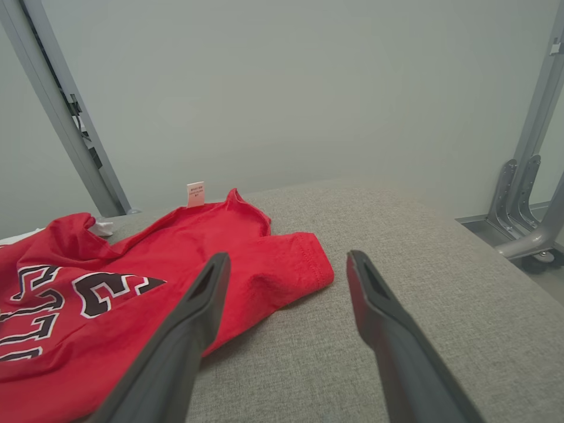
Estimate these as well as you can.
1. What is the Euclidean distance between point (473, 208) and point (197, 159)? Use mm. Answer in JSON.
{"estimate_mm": 727}
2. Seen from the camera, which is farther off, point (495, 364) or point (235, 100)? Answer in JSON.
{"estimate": "point (235, 100)"}
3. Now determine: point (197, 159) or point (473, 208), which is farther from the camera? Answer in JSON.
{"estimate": "point (473, 208)"}
